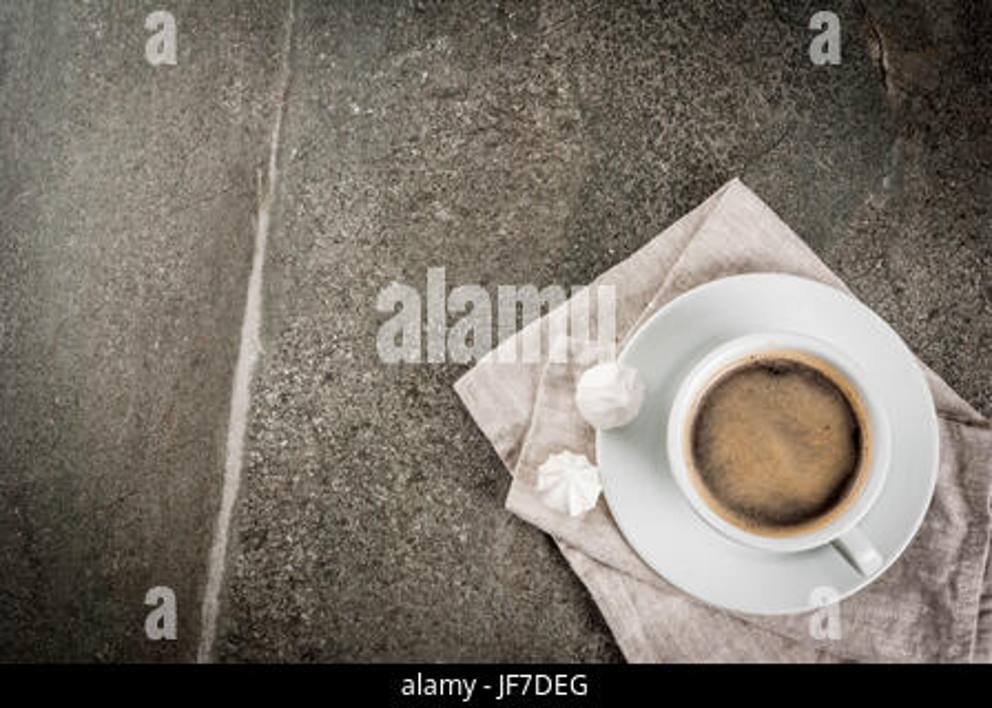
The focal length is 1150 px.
Operator: How far is the meringue cookie at (570, 483) from where the picture was taken, in cm?
Robot: The depth is 50.9 centimetres.
Operator: Is the white coffee cup farther from the camera than the spot at pixel (222, 485), or is it the other way around?
Robot: The spot at pixel (222, 485) lies farther out.
Operator: What distance separates the spot at pixel (335, 76) from the camera, in cm?
Robot: Close to 57.8 centimetres.
